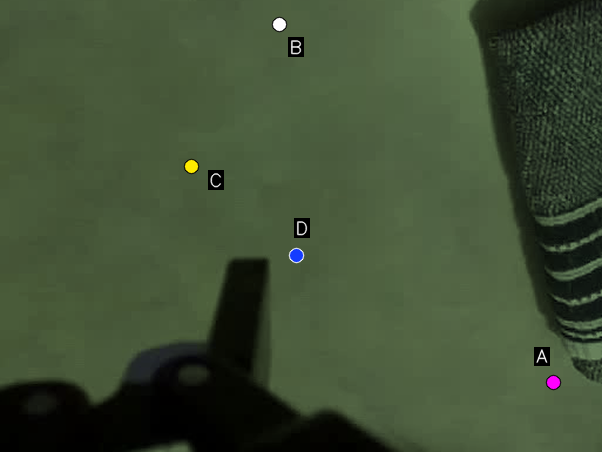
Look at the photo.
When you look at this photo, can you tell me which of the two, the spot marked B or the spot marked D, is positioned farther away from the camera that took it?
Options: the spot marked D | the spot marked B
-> the spot marked D
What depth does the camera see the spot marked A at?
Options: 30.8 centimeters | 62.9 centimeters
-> 62.9 centimeters
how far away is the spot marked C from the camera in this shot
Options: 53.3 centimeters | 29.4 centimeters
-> 53.3 centimeters
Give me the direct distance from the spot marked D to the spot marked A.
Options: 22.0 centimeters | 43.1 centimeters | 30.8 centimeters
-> 22.0 centimeters
